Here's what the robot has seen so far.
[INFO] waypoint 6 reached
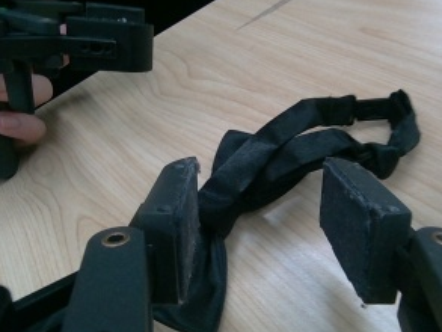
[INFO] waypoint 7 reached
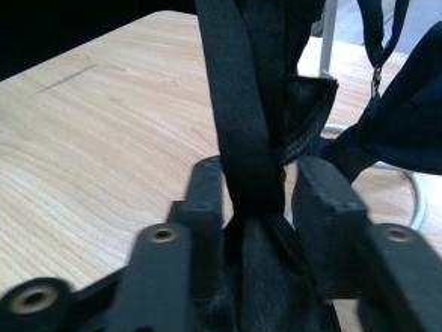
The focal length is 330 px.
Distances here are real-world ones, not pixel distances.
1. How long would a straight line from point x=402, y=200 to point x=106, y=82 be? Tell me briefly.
About 33.4 centimeters, straight-line.
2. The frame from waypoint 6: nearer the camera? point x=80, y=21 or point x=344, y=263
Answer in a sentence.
Point x=344, y=263 is closest.
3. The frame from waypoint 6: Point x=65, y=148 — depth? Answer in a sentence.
It's about 23.2 centimeters away.
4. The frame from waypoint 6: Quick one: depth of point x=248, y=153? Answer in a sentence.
The camera is 13.1 centimeters from point x=248, y=153.
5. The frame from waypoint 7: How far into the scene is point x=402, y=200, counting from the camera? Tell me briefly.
Somewhere near 22.3 centimeters.
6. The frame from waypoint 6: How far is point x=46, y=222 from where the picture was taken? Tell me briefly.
18.9 centimeters or so.
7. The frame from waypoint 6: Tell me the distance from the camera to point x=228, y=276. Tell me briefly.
About 13.7 centimeters from the camera.
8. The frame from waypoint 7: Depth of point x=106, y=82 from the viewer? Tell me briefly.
Depth: 39.2 centimeters.
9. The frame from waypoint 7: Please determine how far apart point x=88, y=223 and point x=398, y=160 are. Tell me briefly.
approx 20.3 centimeters
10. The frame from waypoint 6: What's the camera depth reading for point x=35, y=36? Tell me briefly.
14.5 centimeters or so.
